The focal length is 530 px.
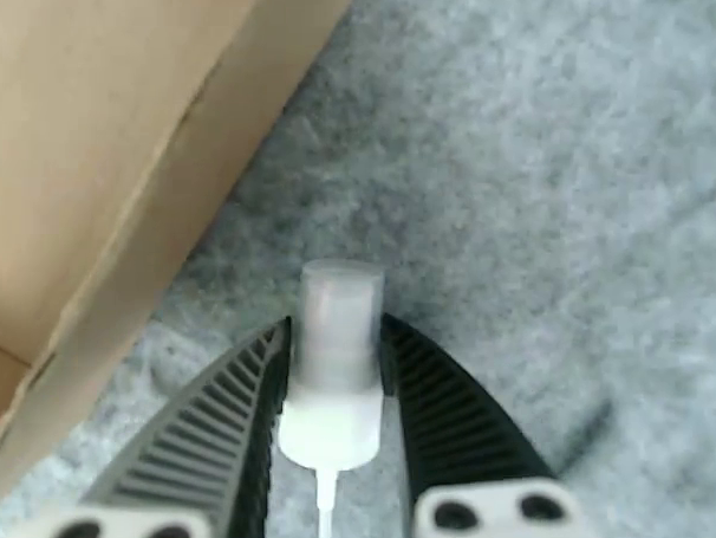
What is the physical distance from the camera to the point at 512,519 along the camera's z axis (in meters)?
0.071

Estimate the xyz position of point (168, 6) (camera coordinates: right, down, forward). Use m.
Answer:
(-0.045, -0.062, 0.127)

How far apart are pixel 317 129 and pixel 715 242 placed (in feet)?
0.312

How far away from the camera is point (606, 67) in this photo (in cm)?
11.6

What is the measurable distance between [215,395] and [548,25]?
103mm

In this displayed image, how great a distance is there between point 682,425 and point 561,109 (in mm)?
82

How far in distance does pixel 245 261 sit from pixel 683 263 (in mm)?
105

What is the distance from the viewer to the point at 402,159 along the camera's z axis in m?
0.125

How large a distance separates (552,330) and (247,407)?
0.076 metres

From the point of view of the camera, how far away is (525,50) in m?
0.117

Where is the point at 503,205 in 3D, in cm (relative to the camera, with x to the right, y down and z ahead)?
(3.4, -1.5, 12.5)

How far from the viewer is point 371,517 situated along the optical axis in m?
0.145

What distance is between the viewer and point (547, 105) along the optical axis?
0.391 ft

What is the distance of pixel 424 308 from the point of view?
132 mm

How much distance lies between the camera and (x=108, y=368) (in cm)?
13.6

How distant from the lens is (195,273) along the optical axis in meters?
0.138

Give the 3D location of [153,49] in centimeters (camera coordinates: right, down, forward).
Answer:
(-4.9, -5.3, 13.0)

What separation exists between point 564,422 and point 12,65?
16.5cm
